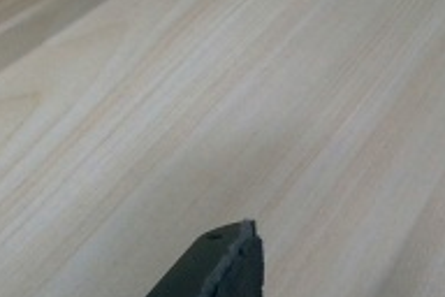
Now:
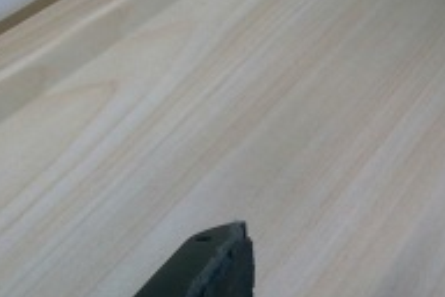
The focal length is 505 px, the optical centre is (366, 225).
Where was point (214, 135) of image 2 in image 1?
[144, 146]
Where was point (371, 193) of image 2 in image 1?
[313, 200]
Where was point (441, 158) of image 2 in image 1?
[388, 159]
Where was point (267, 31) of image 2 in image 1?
[204, 31]
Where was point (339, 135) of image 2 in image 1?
[279, 140]
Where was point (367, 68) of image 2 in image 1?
[310, 66]
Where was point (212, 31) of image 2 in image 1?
[144, 34]
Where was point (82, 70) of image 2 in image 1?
[2, 82]
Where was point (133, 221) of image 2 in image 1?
[55, 243]
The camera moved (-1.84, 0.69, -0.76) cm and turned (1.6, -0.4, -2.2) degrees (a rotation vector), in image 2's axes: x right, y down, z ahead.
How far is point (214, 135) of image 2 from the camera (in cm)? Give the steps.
Match in image 1: (144, 146)
Lens distortion: small
With the camera's turn undone = (144, 146) rotated by (-1.6, 0.4, 2.2) degrees = (152, 152)
Shift in x = 152 − 214 = -62 px
Pixels from centre = 152 − 366 = -214 px
Depth = (focal length × move right − pixels from centre × move ahead) / shift = (505 × (-1.84) − (-214) × (-0.76)) / (-62) = (-929.2 − 162.64) / (-62) = -1091.84 / (-62) = 17.6 cm
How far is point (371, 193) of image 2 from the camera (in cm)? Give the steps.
Match in image 1: (313, 200)
Lens distortion: small
With the camera's turn undone = (313, 200) rotated by (-1.6, 0.4, 2.2) degrees = (317, 212)
Shift in x = 317 − 371 = -54 px
Pixels from centre = 317 − 366 = -49 px
Depth = (focal length × move right − pixels from centre × move ahead) / shift = (505 × (-1.84) − (-49) × (-0.76)) / (-54) = (-929.2 − 37.24) / (-54) = -966.44 / (-54) = 17.9 cm
